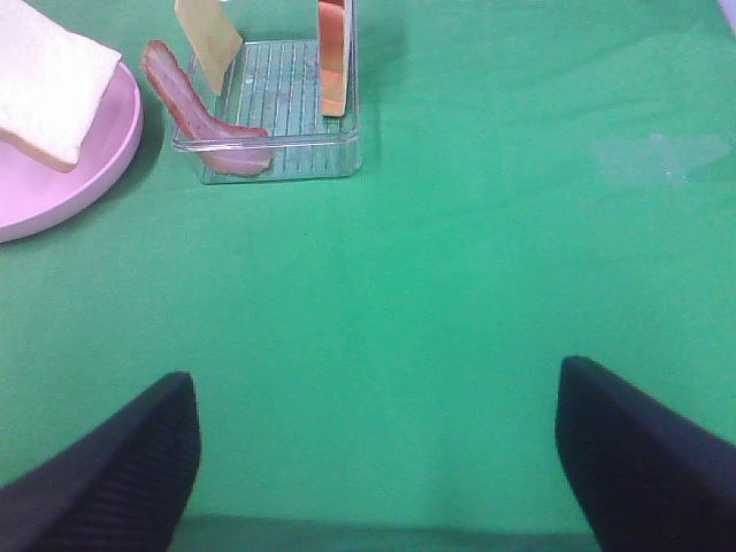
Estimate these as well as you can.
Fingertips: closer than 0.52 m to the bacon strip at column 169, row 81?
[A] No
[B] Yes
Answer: [B] Yes
